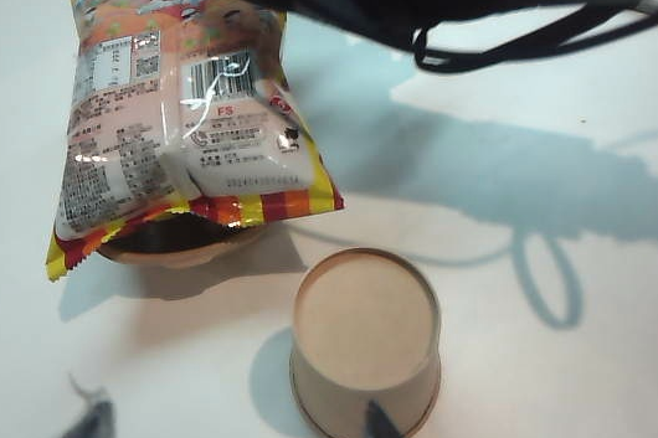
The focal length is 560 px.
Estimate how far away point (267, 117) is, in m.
0.25
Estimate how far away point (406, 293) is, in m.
0.21
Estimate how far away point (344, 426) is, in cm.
22.7
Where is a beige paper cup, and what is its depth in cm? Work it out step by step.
Position in the image: (366, 312)
Edge pixels: (292, 350), (437, 350)
Apparent size = 437 - 292 = 145 px
Real size ≈ 5.1 cm
Depth = focal length × real size / apparent size = 560 × 5.1 / 145 = 19.7 cm
